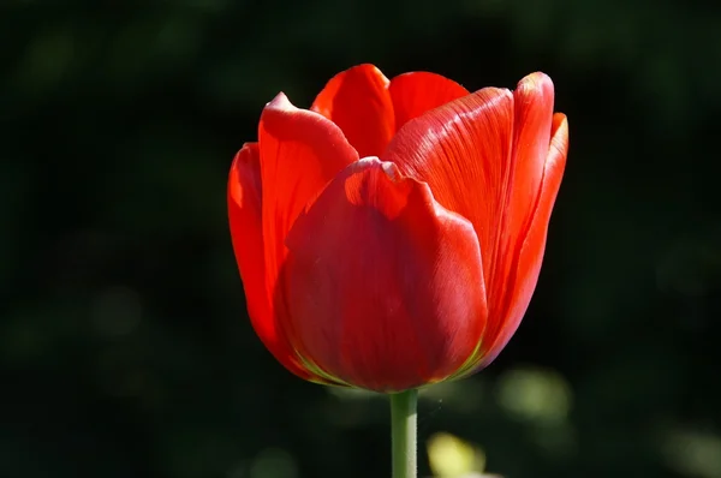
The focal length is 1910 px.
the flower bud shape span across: 0.066 m
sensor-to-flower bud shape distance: 0.363 m
